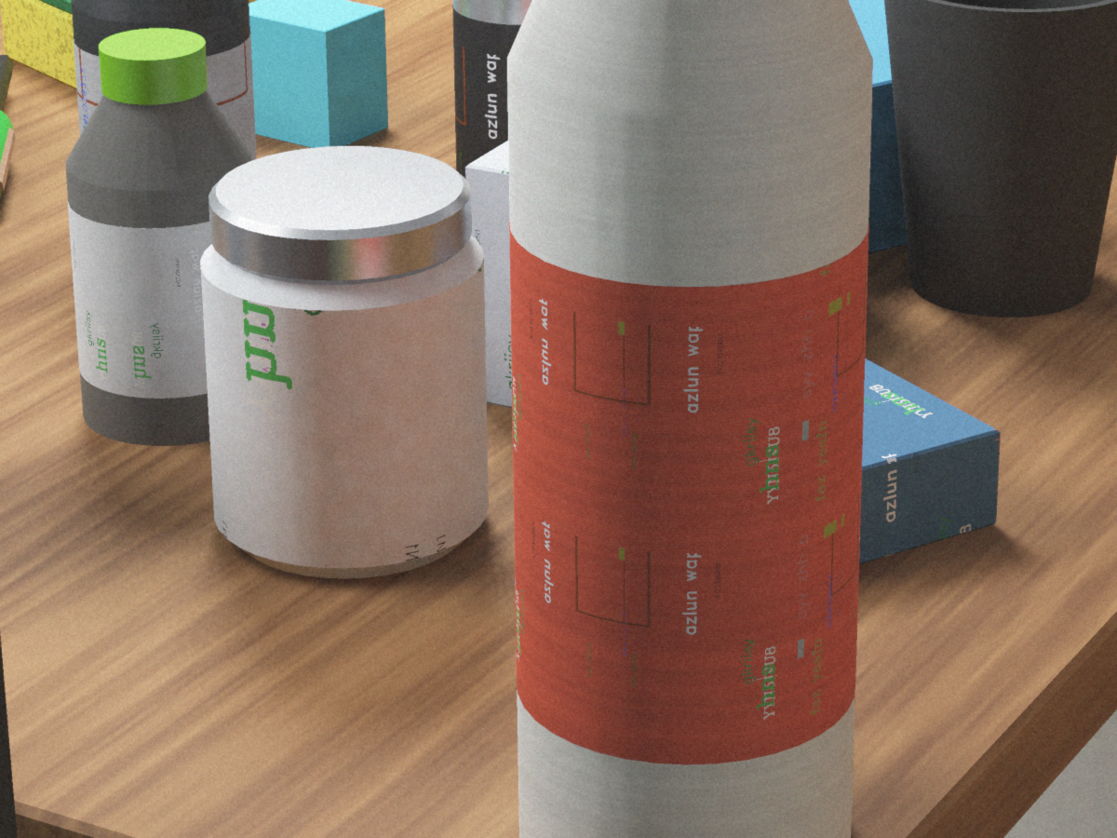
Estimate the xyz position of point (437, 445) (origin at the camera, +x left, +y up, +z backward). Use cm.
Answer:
(3.2, -0.7, -90.5)

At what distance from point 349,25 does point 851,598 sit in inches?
20.55

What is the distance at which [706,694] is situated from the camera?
28.93 inches

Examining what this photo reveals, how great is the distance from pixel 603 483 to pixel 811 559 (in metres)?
0.049

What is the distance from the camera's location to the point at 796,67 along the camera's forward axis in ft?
2.261

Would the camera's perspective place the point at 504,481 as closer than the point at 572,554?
No

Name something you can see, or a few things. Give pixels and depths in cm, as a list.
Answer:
- block [318,71]: 122.1 cm
- bottle [146,236]: 97.1 cm

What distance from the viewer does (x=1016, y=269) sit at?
1073 millimetres

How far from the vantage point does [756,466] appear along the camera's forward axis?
2.349ft

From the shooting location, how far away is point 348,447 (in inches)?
35.22

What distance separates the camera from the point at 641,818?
749 millimetres

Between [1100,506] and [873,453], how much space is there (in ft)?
0.252

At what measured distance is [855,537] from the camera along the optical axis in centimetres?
75.0

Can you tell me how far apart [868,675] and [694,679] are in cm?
13.9

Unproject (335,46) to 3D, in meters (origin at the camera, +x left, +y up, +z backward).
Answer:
(0.079, 0.132, -1.219)

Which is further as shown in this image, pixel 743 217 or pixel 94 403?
pixel 94 403

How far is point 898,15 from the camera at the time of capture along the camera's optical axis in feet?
3.464

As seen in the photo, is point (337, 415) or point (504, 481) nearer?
point (337, 415)
